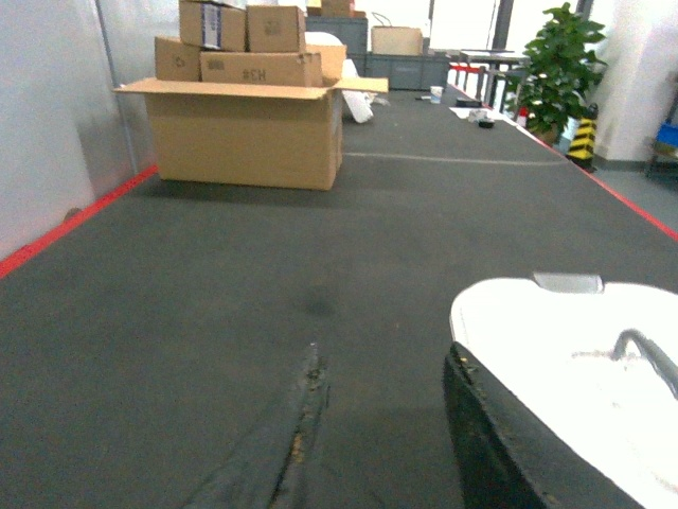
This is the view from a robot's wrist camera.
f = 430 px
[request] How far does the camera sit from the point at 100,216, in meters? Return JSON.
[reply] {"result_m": 0.922}
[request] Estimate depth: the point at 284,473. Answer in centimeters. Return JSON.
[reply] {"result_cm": 6.5}
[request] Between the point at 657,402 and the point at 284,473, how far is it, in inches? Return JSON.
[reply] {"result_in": 12.8}
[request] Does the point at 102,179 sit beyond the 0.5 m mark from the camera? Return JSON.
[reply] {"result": true}
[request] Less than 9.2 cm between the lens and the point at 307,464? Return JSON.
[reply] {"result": true}
